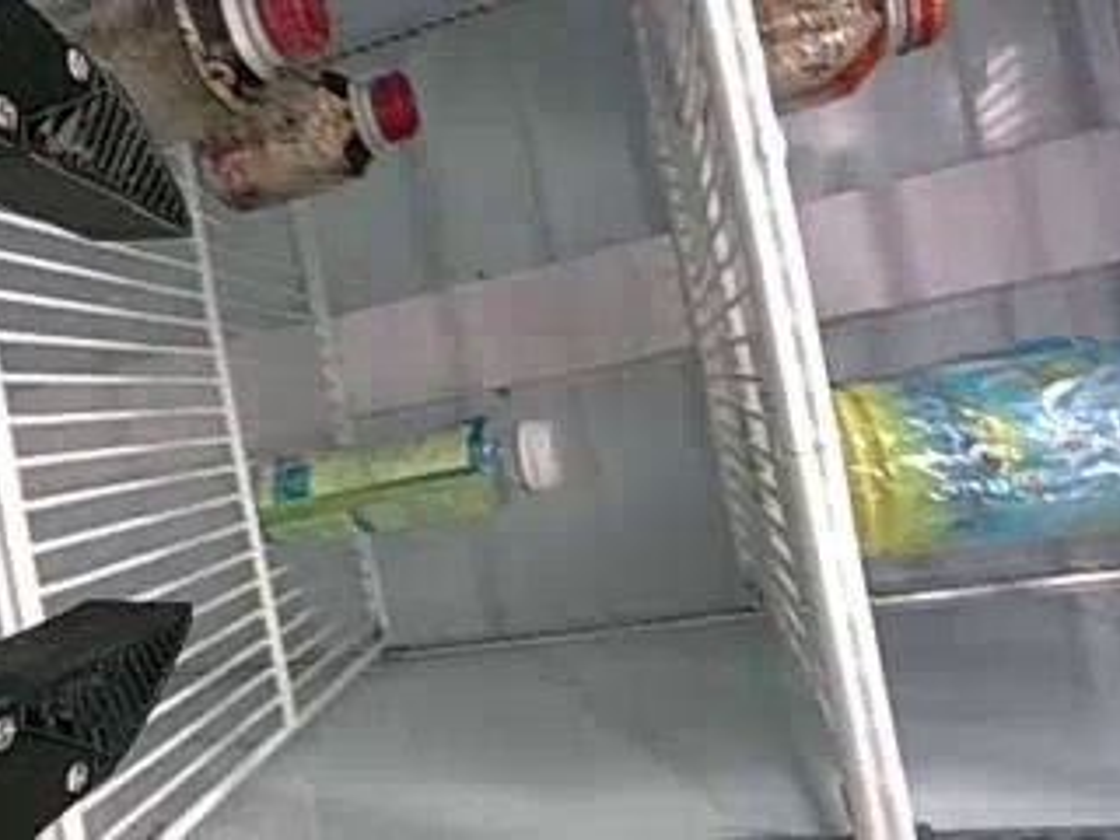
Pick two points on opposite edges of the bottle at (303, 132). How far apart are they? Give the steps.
Real size ~ 13.6 cm
Edge pixels: (200, 167), (416, 95)
Apparent size = sqrt((416 - 200)**2 + (167 - 95)**2) = 228 px
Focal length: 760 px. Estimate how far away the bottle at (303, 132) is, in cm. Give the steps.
Depth = focal length * real size / apparent size = 760 * 13.6 / 228 = 45.3 cm
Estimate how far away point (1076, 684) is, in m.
0.344
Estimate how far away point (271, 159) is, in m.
0.440
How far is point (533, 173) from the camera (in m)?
0.575
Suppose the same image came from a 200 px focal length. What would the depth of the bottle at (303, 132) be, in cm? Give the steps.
Depth = focal length * real size / apparent size = 200 * 13.6 / 228 = 11.9 cm
